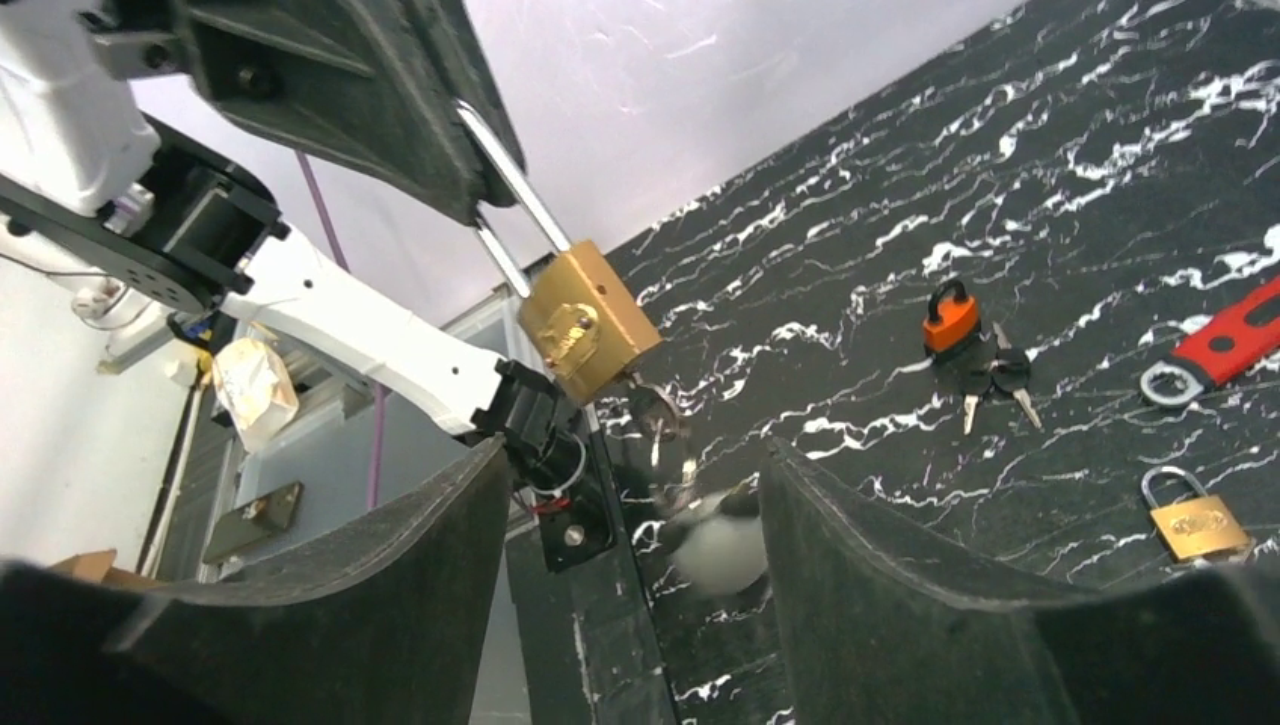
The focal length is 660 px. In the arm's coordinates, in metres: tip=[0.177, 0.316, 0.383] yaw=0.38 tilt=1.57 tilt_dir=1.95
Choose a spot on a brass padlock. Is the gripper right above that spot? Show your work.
Brass padlock: at (1197, 527)
Spot straight below the gripper: below the picture
Error right in the picture ≈ 0.200 m
Error up in the picture ≈ 0.087 m
Picture right, in the arm's axes = (cos(yaw), sin(yaw)) = (cos(0.38), sin(0.38)) = (0.929, 0.371)
Picture up, in the arm's axes = (-sin(yaw), cos(yaw)) = (-0.371, 0.929)
Move = error right * picture right + error up * picture up = 0.200 * (0.929, 0.371) + 0.087 * (-0.371, 0.929) = (0.154, 0.155) m
Target = tip + move = (0.177, 0.316) + (0.154, 0.155) = (0.331, 0.471) m
Length of the move = sqrt(0.154^2 + 0.155^2) = 0.218 m
Lined up (within 0.02 m)? 0.218 >= 0.02, so no
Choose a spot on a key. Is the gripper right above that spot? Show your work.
Key: at (975, 381)
Spot straight below the gripper: below the picture
Error right in the picture ≈ 0.121 m
Error up in the picture ≈ 0.227 m
Picture right, in the arm's axes = (cos(yaw), sin(yaw)) = (cos(0.38), sin(0.38)) = (0.929, 0.371)
Picture up, in the arm's axes = (-sin(yaw), cos(yaw)) = (-0.371, 0.929)
Move = error right * picture right + error up * picture up = 0.121 * (0.929, 0.371) + 0.227 * (-0.371, 0.929) = (0.028, 0.256) m
Target = tip + move = (0.177, 0.316) + (0.028, 0.256) = (0.205, 0.572) m
Length of the move = sqrt(0.028^2 + 0.256^2) = 0.258 m
Lined up (within 0.02 m)? 0.258 >= 0.02, so no
